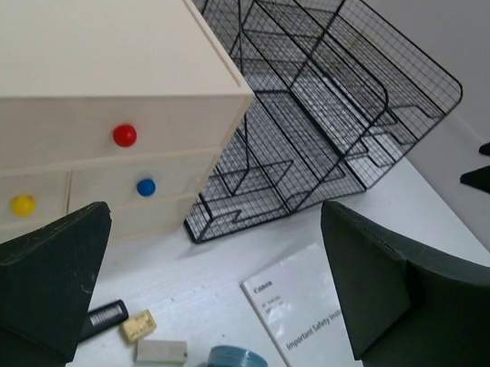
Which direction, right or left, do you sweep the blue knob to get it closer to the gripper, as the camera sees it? Right
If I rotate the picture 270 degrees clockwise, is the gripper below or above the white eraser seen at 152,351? Above
